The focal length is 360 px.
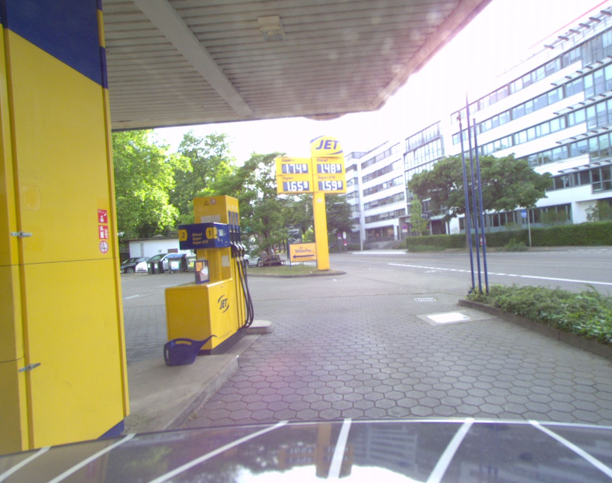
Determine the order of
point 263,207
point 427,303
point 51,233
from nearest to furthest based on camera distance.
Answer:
point 51,233 → point 427,303 → point 263,207

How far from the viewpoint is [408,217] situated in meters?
61.8

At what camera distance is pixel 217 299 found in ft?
17.3

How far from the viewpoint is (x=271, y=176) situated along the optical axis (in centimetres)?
2814

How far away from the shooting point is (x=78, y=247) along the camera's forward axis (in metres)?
2.66

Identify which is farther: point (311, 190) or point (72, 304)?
point (311, 190)

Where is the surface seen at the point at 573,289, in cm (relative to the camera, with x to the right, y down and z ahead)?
(831, 149, 1025)

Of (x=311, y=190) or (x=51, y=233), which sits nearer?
(x=51, y=233)

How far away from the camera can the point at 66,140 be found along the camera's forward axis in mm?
2632

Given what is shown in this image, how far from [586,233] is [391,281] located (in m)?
20.4

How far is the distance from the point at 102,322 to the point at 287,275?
17.1 meters

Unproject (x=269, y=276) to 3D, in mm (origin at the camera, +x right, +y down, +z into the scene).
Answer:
(-1841, 1946, 20400)

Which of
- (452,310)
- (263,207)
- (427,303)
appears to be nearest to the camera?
(452,310)

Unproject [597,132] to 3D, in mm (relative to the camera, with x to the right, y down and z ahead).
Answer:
(27914, -10371, 31124)

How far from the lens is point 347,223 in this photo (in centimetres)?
6673

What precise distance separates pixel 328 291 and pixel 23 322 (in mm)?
11730

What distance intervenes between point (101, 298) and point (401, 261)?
2664cm

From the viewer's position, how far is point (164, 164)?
3806 centimetres

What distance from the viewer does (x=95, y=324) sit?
9.05 feet

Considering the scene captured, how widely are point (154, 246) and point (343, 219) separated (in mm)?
33016

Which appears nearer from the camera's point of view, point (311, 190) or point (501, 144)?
point (311, 190)

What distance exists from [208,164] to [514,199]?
4563 centimetres

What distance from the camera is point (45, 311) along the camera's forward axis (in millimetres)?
2369
